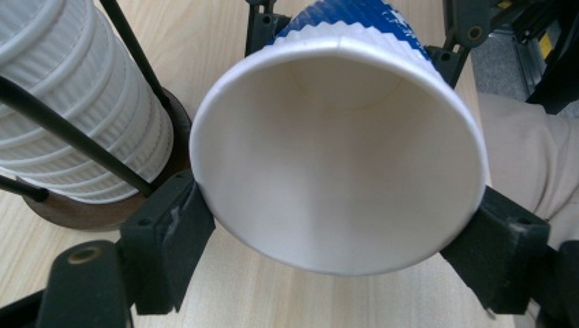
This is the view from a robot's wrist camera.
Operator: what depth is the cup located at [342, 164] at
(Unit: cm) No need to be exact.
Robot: 12 cm
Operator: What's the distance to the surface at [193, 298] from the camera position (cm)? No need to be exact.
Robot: 17 cm
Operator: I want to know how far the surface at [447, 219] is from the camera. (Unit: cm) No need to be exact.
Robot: 8 cm
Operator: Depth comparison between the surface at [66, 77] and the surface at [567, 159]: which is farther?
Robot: the surface at [567, 159]
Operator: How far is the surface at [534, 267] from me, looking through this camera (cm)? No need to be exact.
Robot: 7 cm
